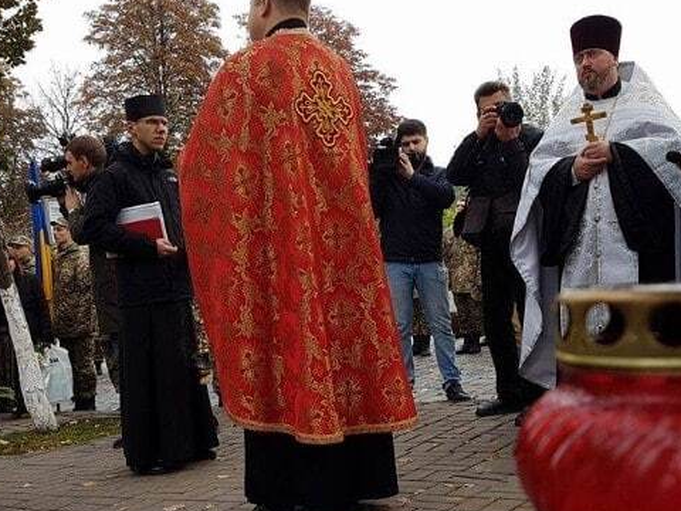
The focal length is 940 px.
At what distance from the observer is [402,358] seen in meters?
4.07

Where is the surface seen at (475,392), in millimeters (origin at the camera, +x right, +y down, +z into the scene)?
(1227, 1241, 8441)

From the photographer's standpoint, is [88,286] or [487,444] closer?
[487,444]

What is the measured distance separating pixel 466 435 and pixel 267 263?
8.32 ft

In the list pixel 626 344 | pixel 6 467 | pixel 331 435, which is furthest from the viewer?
pixel 6 467

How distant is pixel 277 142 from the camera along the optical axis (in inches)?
154

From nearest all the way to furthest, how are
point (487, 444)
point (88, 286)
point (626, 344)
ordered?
point (626, 344) → point (487, 444) → point (88, 286)

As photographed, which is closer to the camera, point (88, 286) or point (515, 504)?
point (515, 504)

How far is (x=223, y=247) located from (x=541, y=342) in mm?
2155

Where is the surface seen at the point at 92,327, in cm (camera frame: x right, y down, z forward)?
(-265, 77, 1006)

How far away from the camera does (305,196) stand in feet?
12.7

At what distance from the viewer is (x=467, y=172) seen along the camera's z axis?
653 centimetres

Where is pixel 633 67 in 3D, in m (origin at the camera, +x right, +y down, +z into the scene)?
(1.63, -1.04, 5.29)

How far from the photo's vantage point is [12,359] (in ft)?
34.9

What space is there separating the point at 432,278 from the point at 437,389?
1550mm

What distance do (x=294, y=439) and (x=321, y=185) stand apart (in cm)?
108

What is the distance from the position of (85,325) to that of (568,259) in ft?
20.8

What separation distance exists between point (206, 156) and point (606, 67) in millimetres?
2381

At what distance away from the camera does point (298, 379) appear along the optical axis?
380cm

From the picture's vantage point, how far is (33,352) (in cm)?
853

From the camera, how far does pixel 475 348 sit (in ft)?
42.4

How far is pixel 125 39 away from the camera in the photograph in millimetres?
33337
